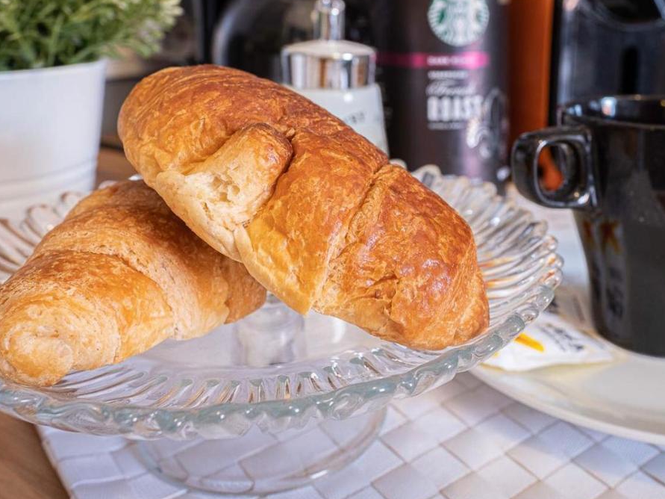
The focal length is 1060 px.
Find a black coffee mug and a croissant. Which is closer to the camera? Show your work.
Black coffee mug: at (651, 208), depth ≈ 43.9 cm
Croissant: at (304, 206), depth ≈ 33.8 cm
Compare the depths: 33.8 < 43.9
Closer to the camera: croissant
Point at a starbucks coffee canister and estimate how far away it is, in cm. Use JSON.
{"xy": [443, 45], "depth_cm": 62.9}
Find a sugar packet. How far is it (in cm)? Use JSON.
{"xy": [550, 346], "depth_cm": 43.6}
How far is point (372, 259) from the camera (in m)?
0.344
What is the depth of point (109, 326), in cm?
33.4
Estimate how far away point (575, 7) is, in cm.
66.8
